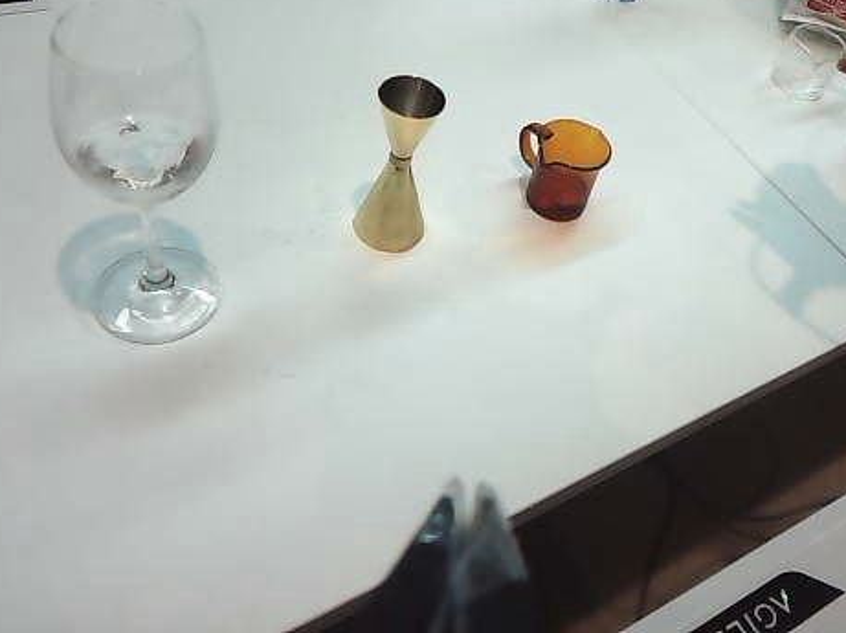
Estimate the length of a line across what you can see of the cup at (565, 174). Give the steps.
Physical size ≈ 8.0 cm
Endpoints: (565, 120), (565, 221)
Size in the image = 221 − 120 = 101 px
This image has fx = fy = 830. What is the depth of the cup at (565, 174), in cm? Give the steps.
Depth = focal length × physical size ÷ size in the image = 830 × 8.0 ÷ 101 = 65.7 cm
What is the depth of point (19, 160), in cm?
58.3
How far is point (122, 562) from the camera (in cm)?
42.2
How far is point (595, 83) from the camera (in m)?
0.81
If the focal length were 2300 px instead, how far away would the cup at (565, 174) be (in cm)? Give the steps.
Depth = focal length × physical size ÷ size in the image = 2300 × 8.0 ÷ 101 = 182.2 cm
